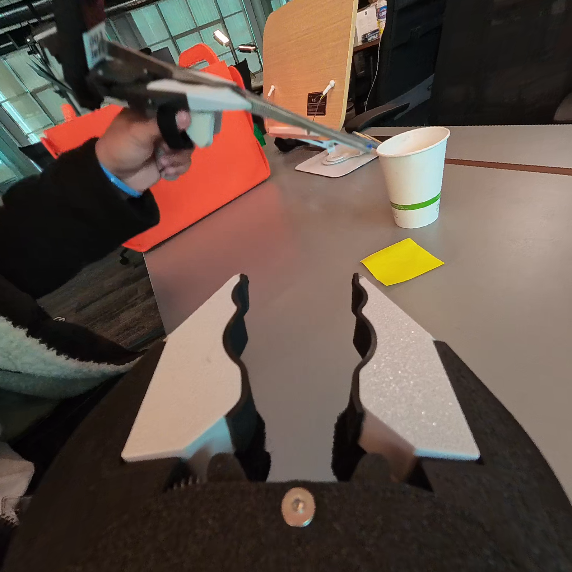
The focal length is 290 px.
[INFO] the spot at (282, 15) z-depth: 67 centimeters.
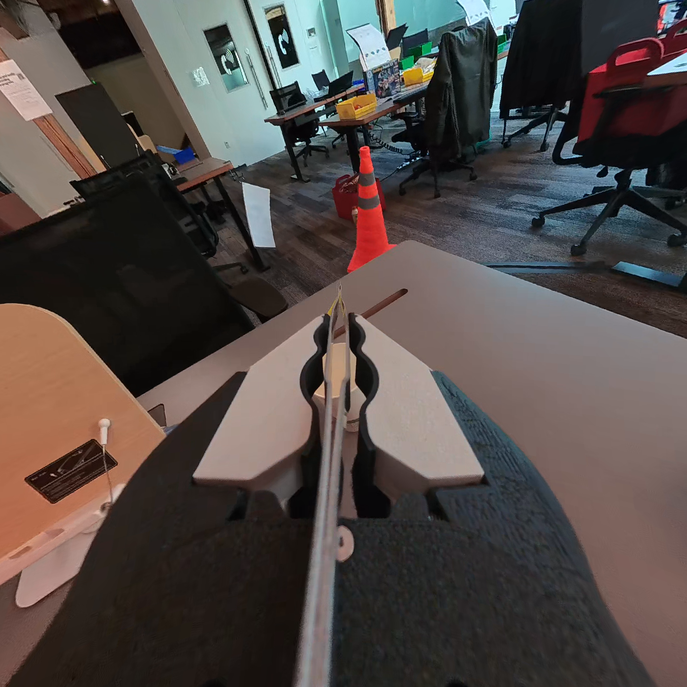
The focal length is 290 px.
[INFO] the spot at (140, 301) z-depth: 81 centimeters.
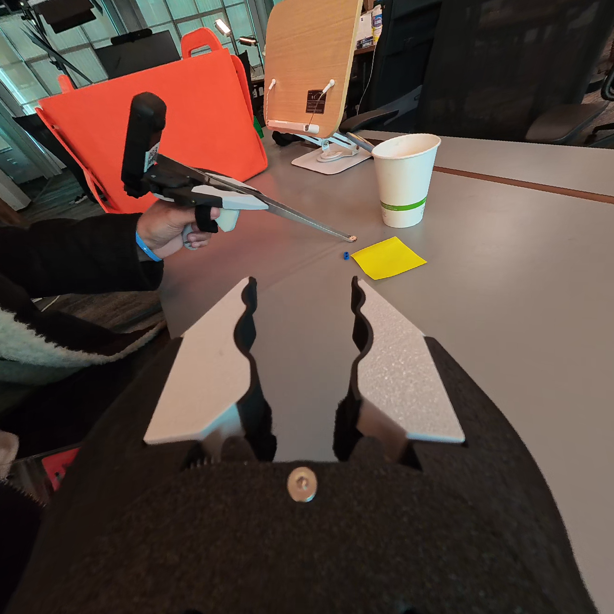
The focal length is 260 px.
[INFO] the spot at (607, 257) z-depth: 29 centimeters.
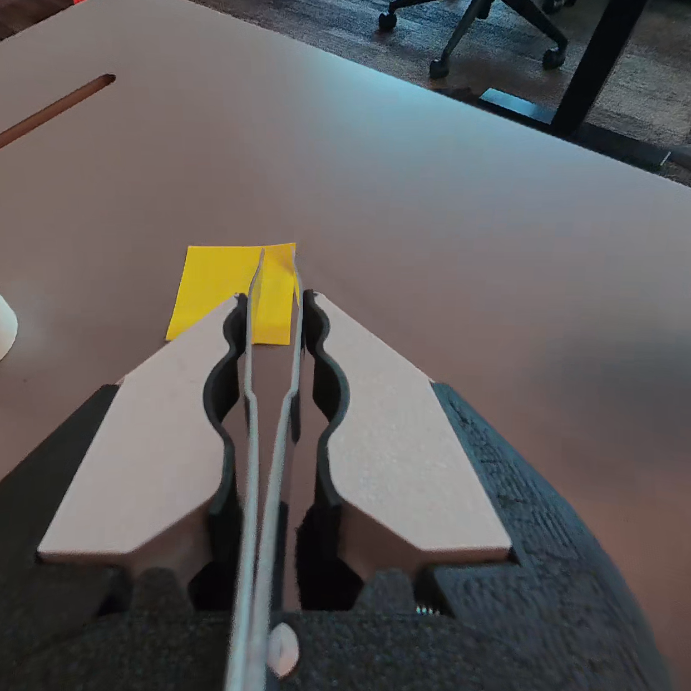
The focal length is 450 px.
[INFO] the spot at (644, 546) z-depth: 23 centimeters.
